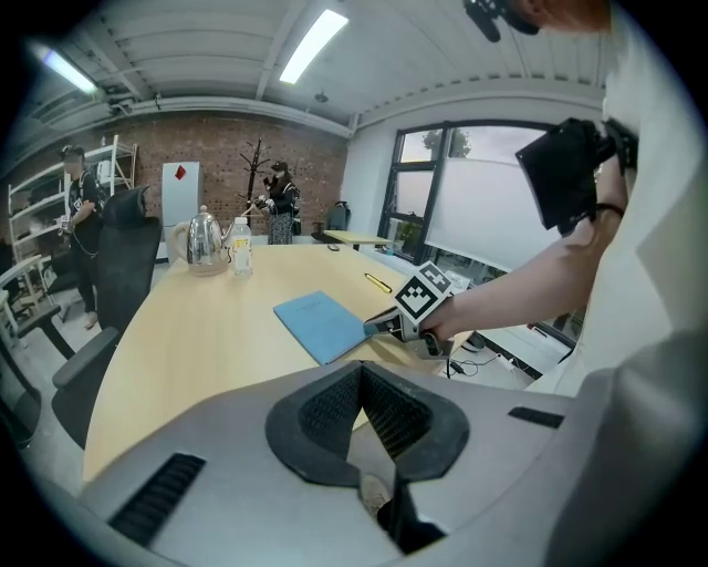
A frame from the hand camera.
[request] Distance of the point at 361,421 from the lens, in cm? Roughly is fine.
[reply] 21 cm
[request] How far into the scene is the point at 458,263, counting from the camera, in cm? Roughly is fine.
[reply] 216 cm
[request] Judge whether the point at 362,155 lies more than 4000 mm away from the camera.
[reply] no
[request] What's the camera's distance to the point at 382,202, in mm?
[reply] 2850 mm
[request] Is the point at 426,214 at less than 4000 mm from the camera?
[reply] yes
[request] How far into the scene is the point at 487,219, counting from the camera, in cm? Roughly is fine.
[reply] 167 cm
